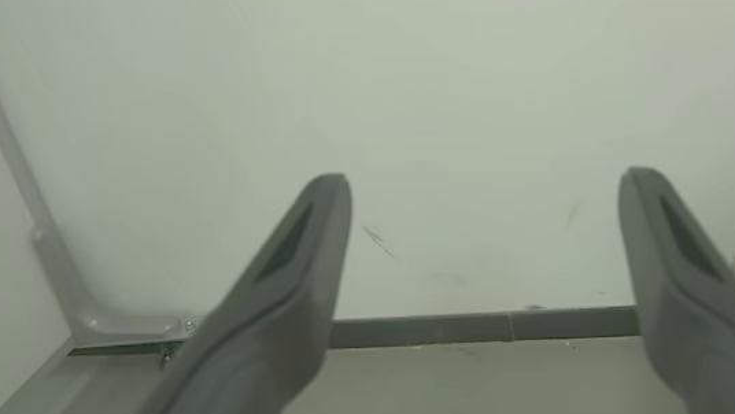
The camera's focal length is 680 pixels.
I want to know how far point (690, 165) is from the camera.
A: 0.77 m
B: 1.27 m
A
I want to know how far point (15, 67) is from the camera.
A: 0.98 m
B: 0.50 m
A
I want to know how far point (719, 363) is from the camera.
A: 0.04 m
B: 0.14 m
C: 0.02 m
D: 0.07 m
D
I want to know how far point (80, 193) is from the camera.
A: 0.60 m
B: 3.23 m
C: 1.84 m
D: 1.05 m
D
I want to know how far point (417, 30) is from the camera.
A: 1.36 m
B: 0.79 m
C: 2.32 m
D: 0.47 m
B
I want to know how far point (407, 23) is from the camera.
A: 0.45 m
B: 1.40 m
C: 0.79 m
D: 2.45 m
C
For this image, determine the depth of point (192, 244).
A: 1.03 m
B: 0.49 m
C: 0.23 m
A
